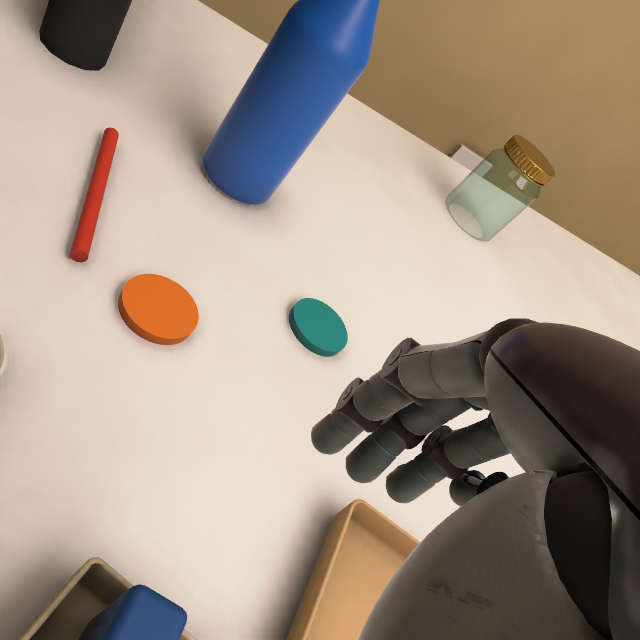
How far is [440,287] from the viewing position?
68.8 cm

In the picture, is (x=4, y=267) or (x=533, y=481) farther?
(x=4, y=267)

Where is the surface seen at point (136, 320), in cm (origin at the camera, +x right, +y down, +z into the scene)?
(-12.2, 0.0, 38.8)

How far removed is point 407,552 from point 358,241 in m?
0.345

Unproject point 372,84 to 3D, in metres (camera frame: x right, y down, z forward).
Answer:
(0.105, -0.469, 1.166)

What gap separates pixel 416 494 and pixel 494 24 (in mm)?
1113

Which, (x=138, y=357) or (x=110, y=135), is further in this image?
(x=110, y=135)

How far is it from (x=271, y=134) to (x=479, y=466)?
13.56 inches

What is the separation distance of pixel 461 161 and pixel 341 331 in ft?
3.024

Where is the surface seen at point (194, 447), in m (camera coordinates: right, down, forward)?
(-0.079, 0.080, 0.366)

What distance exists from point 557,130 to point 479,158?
176mm

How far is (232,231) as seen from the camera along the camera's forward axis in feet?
1.703

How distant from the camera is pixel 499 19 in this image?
1090 mm

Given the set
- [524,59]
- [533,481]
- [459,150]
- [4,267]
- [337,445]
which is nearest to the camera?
[533,481]

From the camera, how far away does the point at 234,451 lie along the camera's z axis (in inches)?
15.02

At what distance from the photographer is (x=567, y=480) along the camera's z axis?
0.082m

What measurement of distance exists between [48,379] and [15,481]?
2.49 inches

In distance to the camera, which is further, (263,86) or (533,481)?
(263,86)

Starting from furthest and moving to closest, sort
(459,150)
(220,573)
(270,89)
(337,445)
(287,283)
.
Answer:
(459,150) → (287,283) → (270,89) → (220,573) → (337,445)

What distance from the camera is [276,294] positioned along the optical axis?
503 mm

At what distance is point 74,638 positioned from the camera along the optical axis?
26.6 centimetres

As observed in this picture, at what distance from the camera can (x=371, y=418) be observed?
0.199m

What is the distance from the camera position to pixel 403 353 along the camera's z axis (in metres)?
0.180
